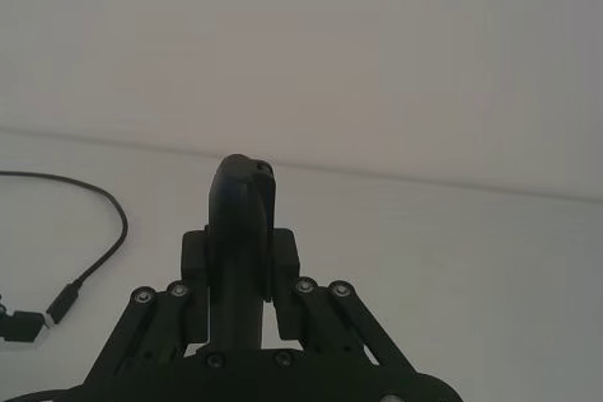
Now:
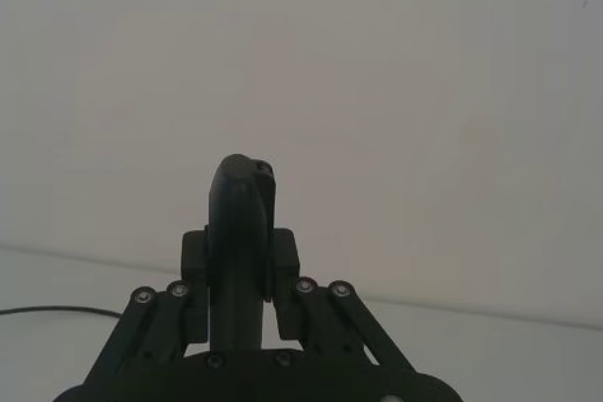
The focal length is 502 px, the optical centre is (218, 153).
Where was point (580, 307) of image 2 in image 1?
[486, 171]
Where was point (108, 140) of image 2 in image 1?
[58, 3]
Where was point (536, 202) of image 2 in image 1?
[457, 72]
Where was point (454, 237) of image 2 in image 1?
[384, 105]
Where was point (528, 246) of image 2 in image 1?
[448, 114]
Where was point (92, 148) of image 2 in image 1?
[41, 11]
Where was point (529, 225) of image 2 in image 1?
[450, 95]
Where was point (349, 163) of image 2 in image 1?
[292, 30]
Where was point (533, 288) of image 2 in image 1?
[449, 154]
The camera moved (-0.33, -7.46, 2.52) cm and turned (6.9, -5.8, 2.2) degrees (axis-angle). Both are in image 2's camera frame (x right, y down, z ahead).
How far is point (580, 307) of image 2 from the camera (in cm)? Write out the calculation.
Match in image 1: (486, 171)
Lens distortion: small
Without the rotation = (486, 171) rotated by (-6.9, 5.8, -2.2) degrees = (560, 223)
Parallax in y = 223 - 307 = -84 px
Pixels from centre = 223 - 153 = 70 px
Depth = (focal length * move down - pixels from centre * move ahead) / parallax = (502 * (-7.46) - 70 * 2.52) / (-84) = (-3744.92 - 176.4) / (-84) = -3921.32 / (-84) = 46.7 cm
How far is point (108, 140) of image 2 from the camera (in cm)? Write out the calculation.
Match in image 1: (58, 3)
Lens distortion: small
Without the rotation = (58, 3) rotated by (-6.9, 5.8, -2.2) degrees = (112, 75)
Parallax in y = 75 - 140 = -65 px
Pixels from centre = 75 - 153 = -78 px
Depth = (focal length * move down - pixels from centre * move ahead) / parallax = (502 * (-7.46) - (-78) * 2.52) / (-65) = (-3744.92 - (-196.56)) / (-65) = -3548.36 / (-65) = 54.6 cm
